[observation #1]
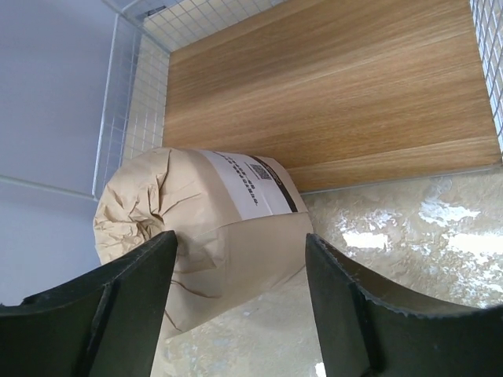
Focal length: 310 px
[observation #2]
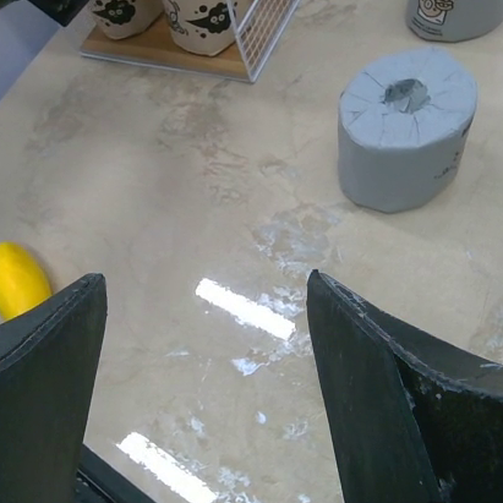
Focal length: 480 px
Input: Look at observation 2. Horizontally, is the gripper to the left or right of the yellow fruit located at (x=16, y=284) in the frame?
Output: right
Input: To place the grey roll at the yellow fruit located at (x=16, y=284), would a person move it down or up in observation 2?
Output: down
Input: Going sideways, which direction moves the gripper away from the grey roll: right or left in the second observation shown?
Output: left
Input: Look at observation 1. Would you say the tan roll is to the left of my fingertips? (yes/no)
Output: yes
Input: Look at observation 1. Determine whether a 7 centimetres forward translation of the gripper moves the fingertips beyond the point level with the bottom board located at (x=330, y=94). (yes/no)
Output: no
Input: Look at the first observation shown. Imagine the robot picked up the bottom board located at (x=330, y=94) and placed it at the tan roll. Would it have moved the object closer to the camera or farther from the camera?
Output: closer
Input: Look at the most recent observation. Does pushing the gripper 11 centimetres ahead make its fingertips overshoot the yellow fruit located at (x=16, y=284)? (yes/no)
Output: no
